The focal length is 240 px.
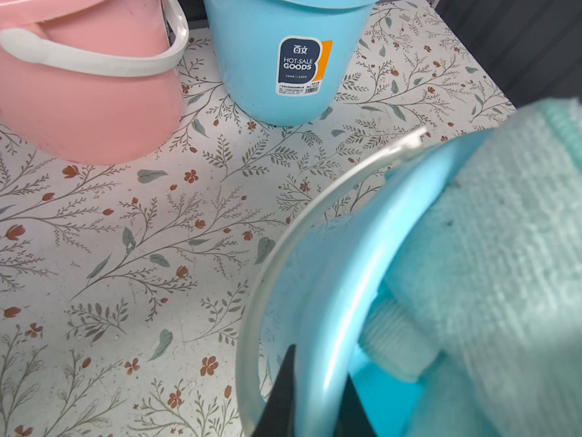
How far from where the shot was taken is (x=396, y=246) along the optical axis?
0.064m

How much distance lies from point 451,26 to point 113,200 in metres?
0.765

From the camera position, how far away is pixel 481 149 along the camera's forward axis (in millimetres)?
67

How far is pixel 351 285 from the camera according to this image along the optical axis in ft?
0.206

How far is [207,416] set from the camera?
9.19 inches

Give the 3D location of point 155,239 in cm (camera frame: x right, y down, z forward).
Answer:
(-14.7, 2.1, 28.4)

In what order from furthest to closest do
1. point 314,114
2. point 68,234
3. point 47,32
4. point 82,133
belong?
point 314,114, point 68,234, point 82,133, point 47,32

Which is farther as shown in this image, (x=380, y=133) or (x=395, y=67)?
(x=395, y=67)

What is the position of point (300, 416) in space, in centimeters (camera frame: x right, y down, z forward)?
(0.3, 4.9, 6.6)

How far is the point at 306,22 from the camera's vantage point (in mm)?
210

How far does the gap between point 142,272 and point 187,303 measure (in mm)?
56

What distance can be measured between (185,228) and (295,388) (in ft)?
0.831

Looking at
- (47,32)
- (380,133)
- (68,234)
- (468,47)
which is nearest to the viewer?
(47,32)

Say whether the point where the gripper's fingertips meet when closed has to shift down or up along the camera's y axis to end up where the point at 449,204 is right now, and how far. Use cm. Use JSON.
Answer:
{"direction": "up", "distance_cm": 5.4}

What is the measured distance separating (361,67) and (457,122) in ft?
0.631

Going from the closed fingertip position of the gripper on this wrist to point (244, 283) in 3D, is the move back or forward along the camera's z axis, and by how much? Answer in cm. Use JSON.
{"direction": "forward", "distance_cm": 18.2}

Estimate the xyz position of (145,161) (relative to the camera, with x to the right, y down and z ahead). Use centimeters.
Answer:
(-17.5, -6.5, 31.4)

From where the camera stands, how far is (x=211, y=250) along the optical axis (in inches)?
11.26

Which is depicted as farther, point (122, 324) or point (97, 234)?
point (97, 234)

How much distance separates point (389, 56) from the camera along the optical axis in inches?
17.45

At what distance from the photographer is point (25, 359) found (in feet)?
0.775

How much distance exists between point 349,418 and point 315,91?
0.297m

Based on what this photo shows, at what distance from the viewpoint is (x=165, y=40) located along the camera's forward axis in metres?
0.243

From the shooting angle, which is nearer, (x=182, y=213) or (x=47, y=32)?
(x=47, y=32)

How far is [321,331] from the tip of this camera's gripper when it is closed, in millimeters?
38

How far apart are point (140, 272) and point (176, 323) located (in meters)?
0.064

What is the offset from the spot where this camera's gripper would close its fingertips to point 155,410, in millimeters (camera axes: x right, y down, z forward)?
(-129, 112, 137)
